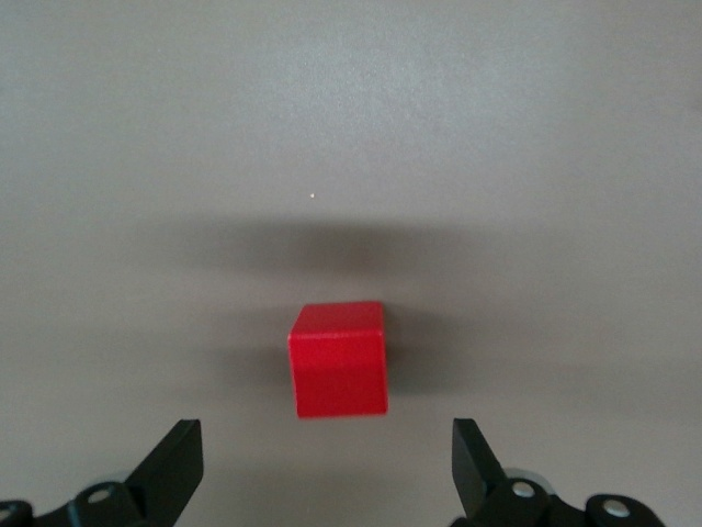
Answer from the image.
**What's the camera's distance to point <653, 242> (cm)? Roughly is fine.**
It's roughly 25 centimeters from the lens.

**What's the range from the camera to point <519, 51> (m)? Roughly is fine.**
Roughly 0.22 meters.

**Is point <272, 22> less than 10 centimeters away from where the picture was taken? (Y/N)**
N.

